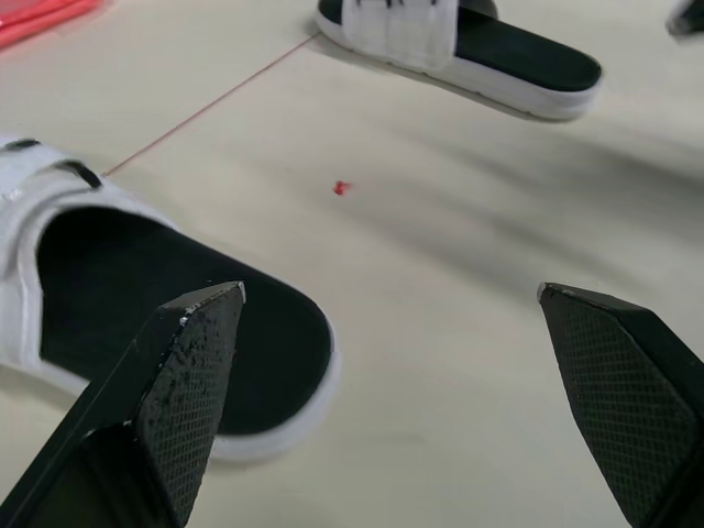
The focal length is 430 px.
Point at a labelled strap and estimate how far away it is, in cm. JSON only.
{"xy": [411, 33], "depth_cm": 34.6}
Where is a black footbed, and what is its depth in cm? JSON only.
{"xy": [495, 54], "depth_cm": 35.4}
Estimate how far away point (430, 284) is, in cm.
23.6
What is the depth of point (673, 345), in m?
0.067
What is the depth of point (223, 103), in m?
0.348
